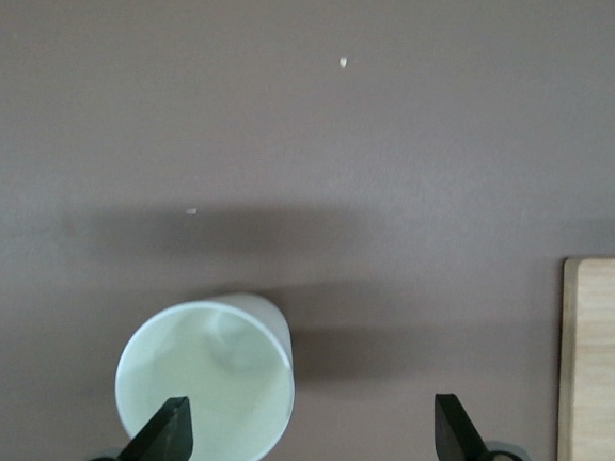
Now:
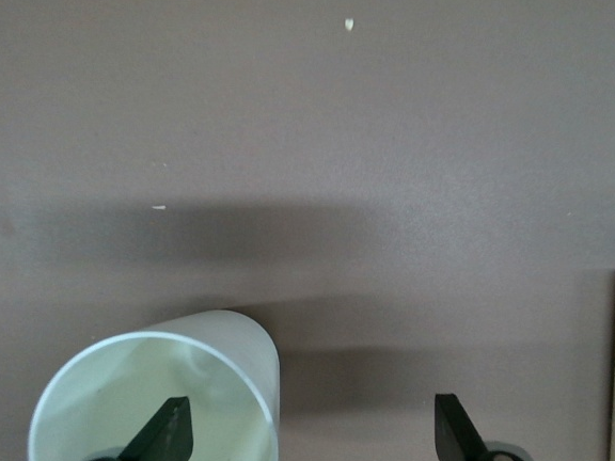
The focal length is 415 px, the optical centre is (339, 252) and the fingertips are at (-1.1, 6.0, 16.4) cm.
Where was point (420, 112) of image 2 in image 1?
[401, 132]
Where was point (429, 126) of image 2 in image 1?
[409, 143]
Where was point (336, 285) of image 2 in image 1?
[335, 273]
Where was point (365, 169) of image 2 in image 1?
[358, 178]
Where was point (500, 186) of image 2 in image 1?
[466, 191]
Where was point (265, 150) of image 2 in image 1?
[277, 164]
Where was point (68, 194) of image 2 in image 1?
[118, 201]
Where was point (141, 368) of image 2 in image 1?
[182, 341]
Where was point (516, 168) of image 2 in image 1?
[479, 175]
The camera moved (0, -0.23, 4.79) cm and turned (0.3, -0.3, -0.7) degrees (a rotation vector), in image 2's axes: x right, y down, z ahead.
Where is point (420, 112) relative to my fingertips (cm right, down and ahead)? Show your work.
Same point in image 1: (401, 132)
Lens distortion: small
With the camera's turn undone = (401, 132) rotated by (-0.3, 0.3, 0.7) degrees = (405, 135)
Disparity in y = 135 - 112 = 23 px
Pixels from centre = 135 - 252 = -117 px
Depth = (focal length * move down - pixels from centre * move ahead) / disparity = (415 * (-0.23) - (-117) * 4.79) / 23 = (-95.45 - (-560.43)) / 23 = 464.98 / 23 = 20.2 cm
Right of the camera = (x - centre x) * depth / focal length = (420 - 339) * 20.2 / 415 = 3.9 cm
Down from the camera = (y - centre y) * depth / focal length = (112 - 252) * 20.2 / 415 = -6.8 cm
From the fingertips = (right, down, depth) - fingertips = (3.9, -6.8, 20.2) - (-1.1, 6.0, 16.4) = (5.0, -12.8, 3.8) cm
Between the fingers? no
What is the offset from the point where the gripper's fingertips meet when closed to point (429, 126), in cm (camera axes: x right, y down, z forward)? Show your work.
Same point in image 1: (409, 143)
Lens distortion: small
With the camera's turn undone = (409, 143) rotated by (-0.3, 0.3, 0.7) degrees = (412, 146)
Disparity in y = 146 - 126 = 20 px
Pixels from centre = 146 - 252 = -106 px
Depth = (focal length * move down - pixels from centre * move ahead) / disparity = (415 * (-0.23) - (-106) * 4.79) / 20 = (-95.45 - (-507.74)) / 20 = 412.29 / 20 = 20.6 cm
Right of the camera = (x - centre x) * depth / focal length = (429 - 339) * 20.6 / 415 = 4.5 cm
Down from the camera = (y - centre y) * depth / focal length = (126 - 252) * 20.6 / 415 = -6.3 cm
From the fingertips = (right, down, depth) - fingertips = (4.5, -6.3, 20.6) - (-1.1, 6.0, 16.4) = (5.6, -12.3, 4.2) cm
Between the fingers? no
